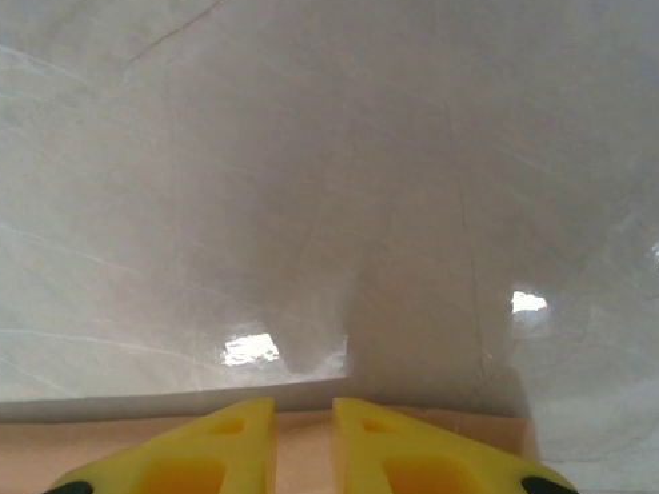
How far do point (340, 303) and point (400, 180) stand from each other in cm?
2.4

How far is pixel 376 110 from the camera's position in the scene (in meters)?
0.07

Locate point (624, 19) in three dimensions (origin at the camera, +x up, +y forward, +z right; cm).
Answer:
(2.7, 6.4, 3.5)

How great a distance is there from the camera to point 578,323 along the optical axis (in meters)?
0.08

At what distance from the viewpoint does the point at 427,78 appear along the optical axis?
0.232ft

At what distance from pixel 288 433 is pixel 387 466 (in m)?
0.04

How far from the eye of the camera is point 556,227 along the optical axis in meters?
0.08

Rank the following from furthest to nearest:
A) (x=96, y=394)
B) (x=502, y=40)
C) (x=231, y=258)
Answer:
(x=96, y=394) > (x=231, y=258) > (x=502, y=40)

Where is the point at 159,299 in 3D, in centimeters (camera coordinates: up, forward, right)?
(-1.0, 9.7, -3.2)

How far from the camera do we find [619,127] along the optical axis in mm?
70

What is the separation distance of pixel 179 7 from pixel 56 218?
0.05 metres

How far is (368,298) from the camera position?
0.292ft

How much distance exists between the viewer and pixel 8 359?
114 millimetres

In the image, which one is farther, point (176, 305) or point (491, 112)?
point (176, 305)

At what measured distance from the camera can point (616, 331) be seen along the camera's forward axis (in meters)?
0.08

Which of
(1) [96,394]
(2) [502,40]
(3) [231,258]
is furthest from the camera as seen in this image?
(1) [96,394]

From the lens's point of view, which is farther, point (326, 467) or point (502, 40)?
point (326, 467)

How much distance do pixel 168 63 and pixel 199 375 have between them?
0.06 m

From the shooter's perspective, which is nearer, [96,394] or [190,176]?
[190,176]

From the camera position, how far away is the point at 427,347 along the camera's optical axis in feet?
0.30

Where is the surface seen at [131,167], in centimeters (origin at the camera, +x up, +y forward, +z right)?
(1.3, 8.5, -3.3)

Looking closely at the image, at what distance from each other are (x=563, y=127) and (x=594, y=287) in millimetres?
26
